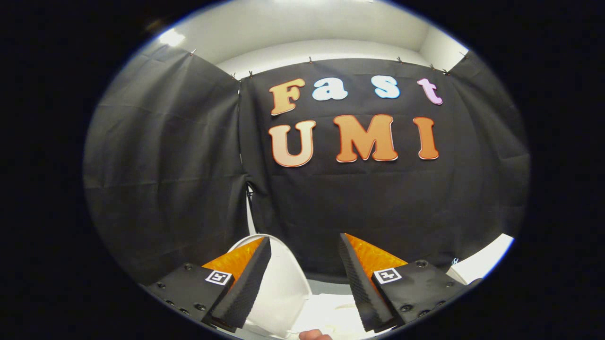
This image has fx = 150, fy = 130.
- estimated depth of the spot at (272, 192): 1300 millimeters
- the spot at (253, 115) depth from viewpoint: 1219 millimeters
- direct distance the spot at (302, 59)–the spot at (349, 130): 980 millimeters
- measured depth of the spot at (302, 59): 1072 millimeters
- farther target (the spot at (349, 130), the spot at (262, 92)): the spot at (262, 92)
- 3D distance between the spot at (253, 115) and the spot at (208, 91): 510 millimeters
